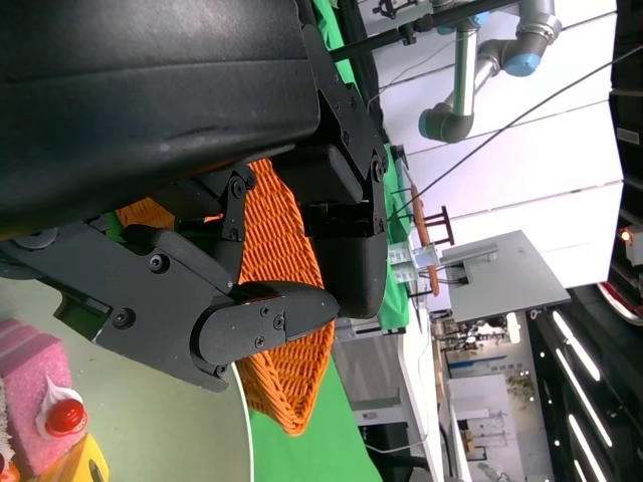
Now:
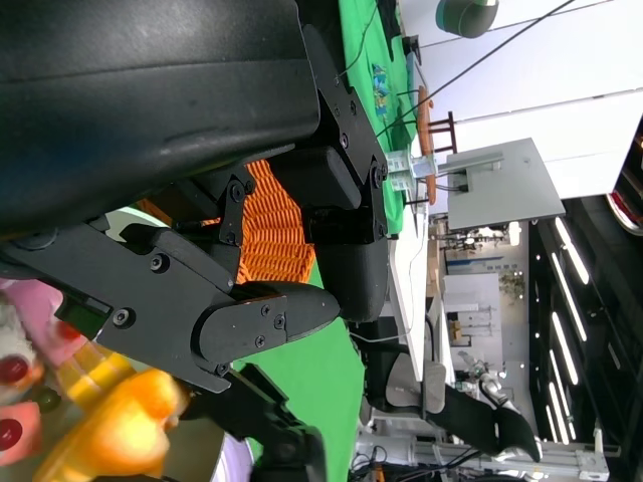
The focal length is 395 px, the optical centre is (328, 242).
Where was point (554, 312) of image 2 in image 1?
[570, 415]
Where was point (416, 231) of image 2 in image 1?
[420, 327]
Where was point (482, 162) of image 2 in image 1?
[478, 254]
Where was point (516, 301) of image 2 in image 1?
[528, 404]
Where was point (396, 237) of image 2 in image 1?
[403, 331]
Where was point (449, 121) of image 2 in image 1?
[443, 214]
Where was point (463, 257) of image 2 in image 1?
[465, 358]
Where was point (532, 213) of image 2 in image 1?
[535, 301]
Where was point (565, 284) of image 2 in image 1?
[576, 382]
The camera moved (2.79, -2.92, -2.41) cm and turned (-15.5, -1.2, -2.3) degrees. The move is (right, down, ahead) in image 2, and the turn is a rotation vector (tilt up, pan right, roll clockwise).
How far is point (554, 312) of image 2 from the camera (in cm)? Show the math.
In image 1: (570, 415)
Lens distortion: small
Without the rotation = (570, 415) rotated by (15.5, 1.2, 2.3) degrees = (557, 309)
Parallax in x = 557 - 554 = 3 px, too small to triangulate
Depth by eye ≈ 481.2 cm
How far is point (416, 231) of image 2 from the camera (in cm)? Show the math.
In image 1: (420, 327)
Lens distortion: small
Without the rotation = (420, 327) rotated by (15.5, 1.2, 2.3) degrees = (425, 223)
Parallax in x = 425 - 416 = 9 px, too small to triangulate
Depth by eye ≈ 152.3 cm
